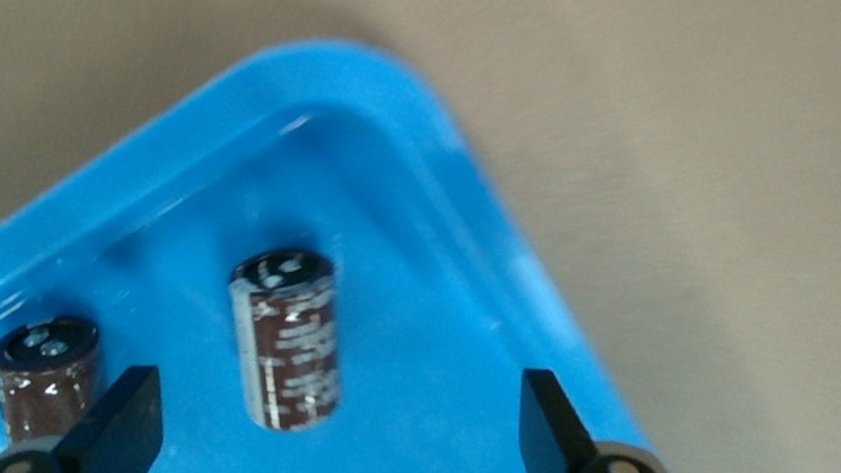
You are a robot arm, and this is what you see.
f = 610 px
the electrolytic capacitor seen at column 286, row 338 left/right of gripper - Left.
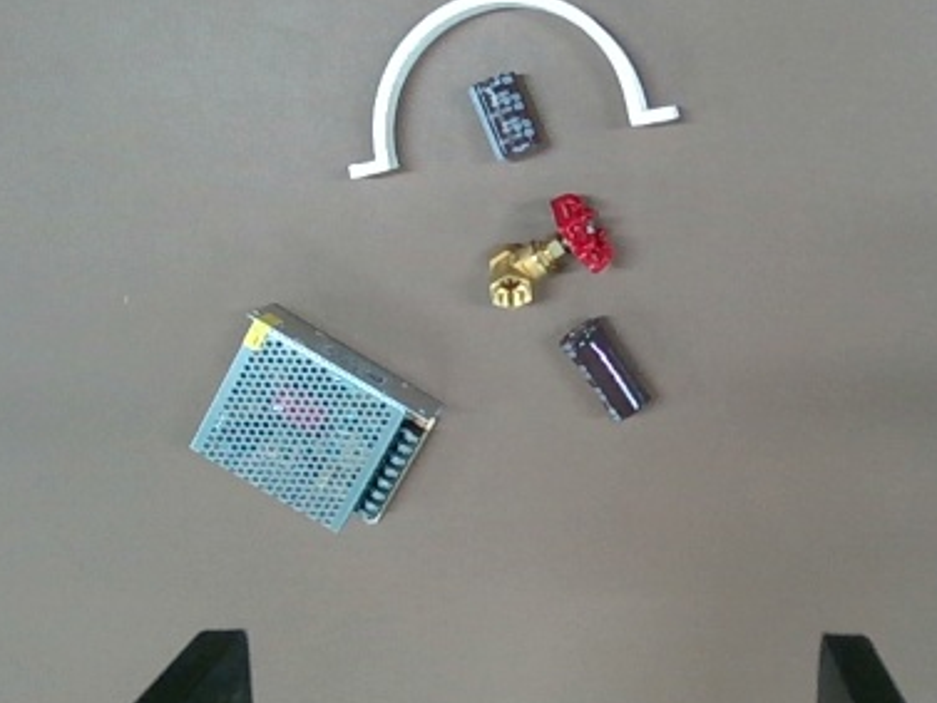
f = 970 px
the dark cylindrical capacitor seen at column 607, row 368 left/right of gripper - Right.
